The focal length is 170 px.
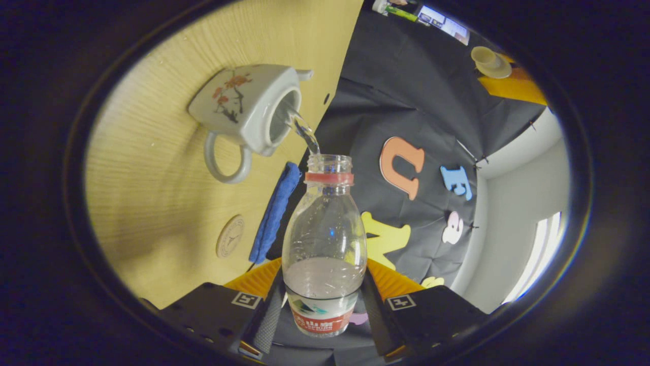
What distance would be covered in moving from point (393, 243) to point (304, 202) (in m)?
0.810

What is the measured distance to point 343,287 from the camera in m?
0.092

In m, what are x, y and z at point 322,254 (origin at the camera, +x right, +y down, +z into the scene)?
(-0.002, 0.048, 0.096)

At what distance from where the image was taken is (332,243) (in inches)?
3.83

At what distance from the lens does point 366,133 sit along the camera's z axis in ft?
2.715

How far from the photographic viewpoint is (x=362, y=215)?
2.497ft

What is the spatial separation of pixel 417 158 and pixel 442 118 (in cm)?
37.1

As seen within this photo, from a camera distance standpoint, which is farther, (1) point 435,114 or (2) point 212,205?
(1) point 435,114

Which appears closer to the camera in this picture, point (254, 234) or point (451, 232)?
point (254, 234)

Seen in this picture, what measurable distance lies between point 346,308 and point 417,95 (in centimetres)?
106.6

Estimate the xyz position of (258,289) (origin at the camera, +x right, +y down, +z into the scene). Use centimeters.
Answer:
(-4.5, 7.6, 8.0)

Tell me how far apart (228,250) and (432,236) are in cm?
104.9

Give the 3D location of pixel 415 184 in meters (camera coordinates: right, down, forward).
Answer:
(0.521, -0.020, 0.846)

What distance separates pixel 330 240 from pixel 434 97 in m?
0.969

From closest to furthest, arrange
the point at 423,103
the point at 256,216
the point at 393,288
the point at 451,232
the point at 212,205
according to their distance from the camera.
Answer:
1. the point at 393,288
2. the point at 212,205
3. the point at 256,216
4. the point at 423,103
5. the point at 451,232

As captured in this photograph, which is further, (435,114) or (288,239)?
(435,114)

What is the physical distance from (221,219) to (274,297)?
0.620 feet

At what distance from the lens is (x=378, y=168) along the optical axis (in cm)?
81.3

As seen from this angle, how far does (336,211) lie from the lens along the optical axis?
0.339 feet

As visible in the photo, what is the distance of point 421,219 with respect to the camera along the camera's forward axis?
82.2 centimetres

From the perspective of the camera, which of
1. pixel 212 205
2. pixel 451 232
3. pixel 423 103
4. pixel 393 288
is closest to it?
pixel 393 288

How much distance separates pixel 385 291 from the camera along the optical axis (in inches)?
3.10

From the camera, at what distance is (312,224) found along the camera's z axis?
102 mm
